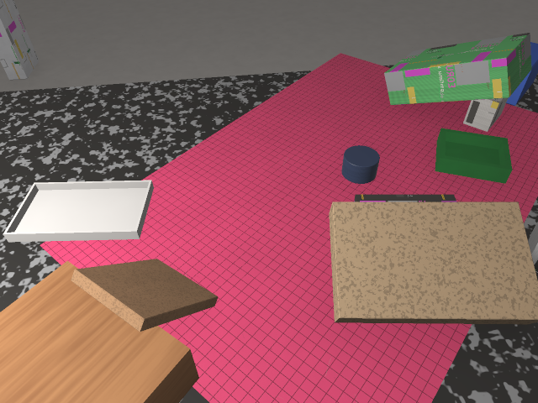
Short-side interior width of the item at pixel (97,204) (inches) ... 2.7in
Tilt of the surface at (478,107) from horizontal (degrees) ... 90°
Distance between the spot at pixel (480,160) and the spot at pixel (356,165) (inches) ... 5.9in
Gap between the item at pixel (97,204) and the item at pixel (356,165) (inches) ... 8.1in
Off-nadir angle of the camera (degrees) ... 46°
